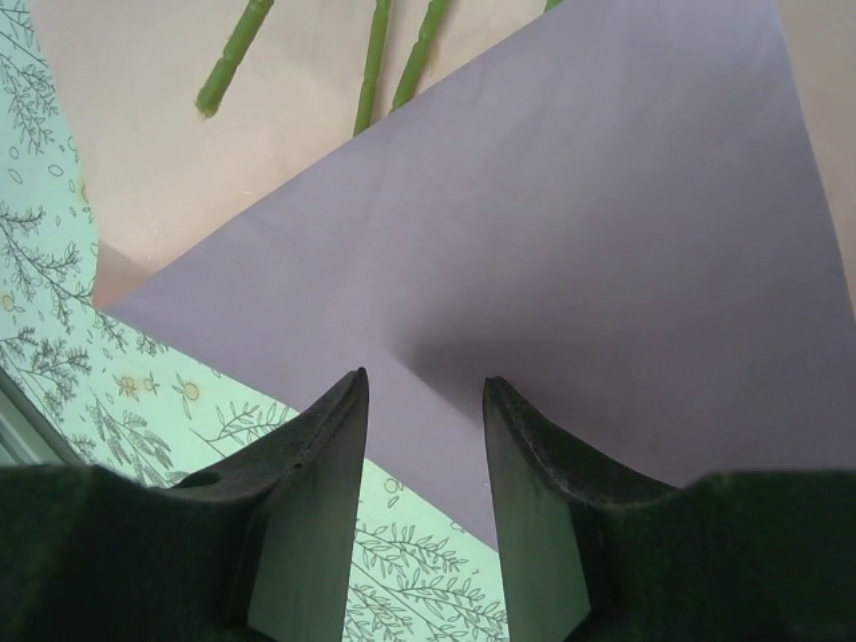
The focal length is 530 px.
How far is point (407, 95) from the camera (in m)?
0.17
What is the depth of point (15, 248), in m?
0.28
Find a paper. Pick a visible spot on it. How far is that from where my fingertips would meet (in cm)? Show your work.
Where the fingertips would meet: at (424, 386), depth ≈ 14.9 cm
Paper: at (575, 228), depth ≈ 15.7 cm
Ahead = object depth − fingertip depth = 15.7 − 14.9 = 0.8 cm
Right of the fingertips ≈ 4.5 cm
Down from the fingertips ≈ -4.6 cm
Straight-line distance = √(ahead² + right² + down²) = √(0.8² + 4.5² + (-4.6)²) = 6.5 cm
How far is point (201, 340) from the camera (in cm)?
22.9
